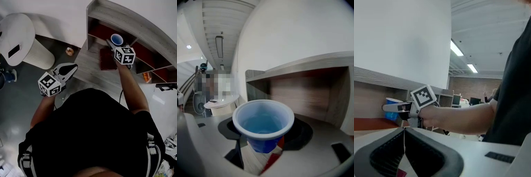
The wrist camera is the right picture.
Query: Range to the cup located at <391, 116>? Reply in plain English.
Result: Maybe 30.0 cm.
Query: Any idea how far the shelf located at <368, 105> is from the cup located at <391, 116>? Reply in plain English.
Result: My estimate is 20.4 cm.
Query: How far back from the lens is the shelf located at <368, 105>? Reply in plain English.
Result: I'd estimate 36.8 cm.
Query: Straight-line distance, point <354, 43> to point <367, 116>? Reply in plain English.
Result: Close to 39.9 cm.
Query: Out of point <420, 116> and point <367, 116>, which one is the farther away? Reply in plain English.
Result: Probably point <367, 116>.
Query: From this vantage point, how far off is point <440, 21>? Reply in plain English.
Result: I'd estimate 91.9 cm.
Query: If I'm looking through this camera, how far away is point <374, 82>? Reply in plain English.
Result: 28.5 cm.
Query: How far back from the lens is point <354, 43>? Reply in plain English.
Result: 26.5 cm from the camera.
